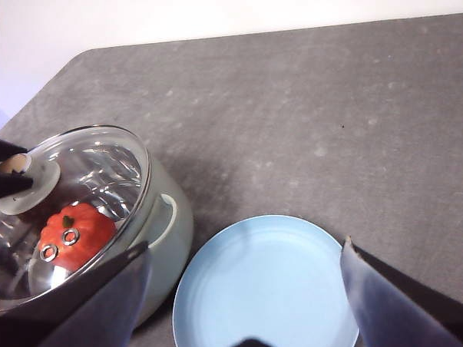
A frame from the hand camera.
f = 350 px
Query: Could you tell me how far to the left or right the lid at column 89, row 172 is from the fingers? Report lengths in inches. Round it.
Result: Left 8 inches.
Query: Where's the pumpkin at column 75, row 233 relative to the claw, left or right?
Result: Left.
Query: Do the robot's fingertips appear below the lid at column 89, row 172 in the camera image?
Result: Yes.
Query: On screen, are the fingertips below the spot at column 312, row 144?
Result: Yes.
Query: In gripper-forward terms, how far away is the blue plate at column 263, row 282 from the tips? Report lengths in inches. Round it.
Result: 8 inches.
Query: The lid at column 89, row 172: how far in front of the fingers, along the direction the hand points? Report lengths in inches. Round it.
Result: 13 inches.
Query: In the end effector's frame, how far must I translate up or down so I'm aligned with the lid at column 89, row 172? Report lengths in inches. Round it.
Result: Down 3 inches.
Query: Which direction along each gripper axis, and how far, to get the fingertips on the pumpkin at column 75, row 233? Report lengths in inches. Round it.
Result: Left 7 inches, down 5 inches, forward 9 inches.
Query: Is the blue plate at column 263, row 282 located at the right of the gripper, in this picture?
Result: Yes.
